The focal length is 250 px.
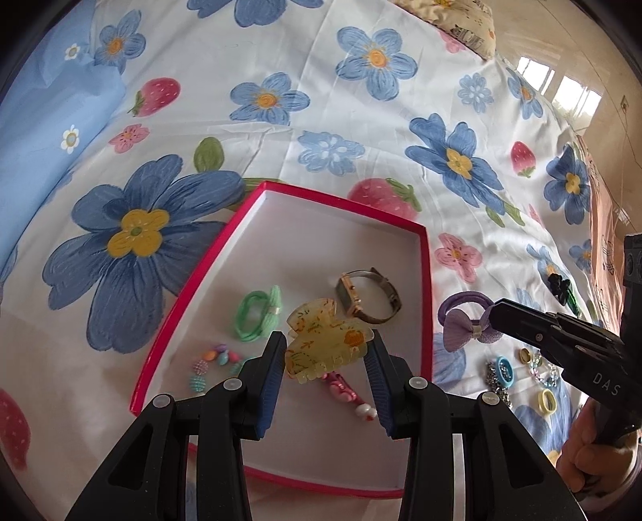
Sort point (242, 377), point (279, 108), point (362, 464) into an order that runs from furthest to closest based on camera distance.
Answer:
point (279, 108) > point (362, 464) > point (242, 377)

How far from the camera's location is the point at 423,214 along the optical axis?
338 mm

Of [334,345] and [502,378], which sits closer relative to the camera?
[334,345]

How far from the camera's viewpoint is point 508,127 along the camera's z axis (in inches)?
17.19

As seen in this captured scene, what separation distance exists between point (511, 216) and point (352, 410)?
538mm

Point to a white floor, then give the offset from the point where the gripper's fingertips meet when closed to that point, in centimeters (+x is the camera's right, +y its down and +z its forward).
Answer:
(305,240), offset (-2.1, -7.2, 14.2)

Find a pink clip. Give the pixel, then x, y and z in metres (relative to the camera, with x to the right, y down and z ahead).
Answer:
(345, 391), at (0.015, 0.088, 0.170)

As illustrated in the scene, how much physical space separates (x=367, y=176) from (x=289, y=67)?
266 millimetres

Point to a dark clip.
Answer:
[561, 286]

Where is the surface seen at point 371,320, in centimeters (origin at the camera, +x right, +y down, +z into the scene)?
(4.1, 4.1, 21.7)

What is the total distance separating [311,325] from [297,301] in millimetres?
114

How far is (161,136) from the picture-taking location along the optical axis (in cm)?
29.8

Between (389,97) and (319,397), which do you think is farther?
(389,97)

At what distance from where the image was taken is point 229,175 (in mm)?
299

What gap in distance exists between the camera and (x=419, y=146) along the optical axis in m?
0.450

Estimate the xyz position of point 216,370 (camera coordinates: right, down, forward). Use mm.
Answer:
(-86, 76, 171)

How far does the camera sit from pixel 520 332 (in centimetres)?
12.0

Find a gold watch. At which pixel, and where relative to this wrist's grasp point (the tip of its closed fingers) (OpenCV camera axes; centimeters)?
(367, 296), offset (4.2, -1.3, 11.2)

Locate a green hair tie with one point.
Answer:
(258, 315)

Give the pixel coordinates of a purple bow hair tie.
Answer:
(466, 320)

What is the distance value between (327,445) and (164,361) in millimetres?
144

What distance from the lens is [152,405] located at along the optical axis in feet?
0.197

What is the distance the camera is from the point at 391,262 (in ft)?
0.901
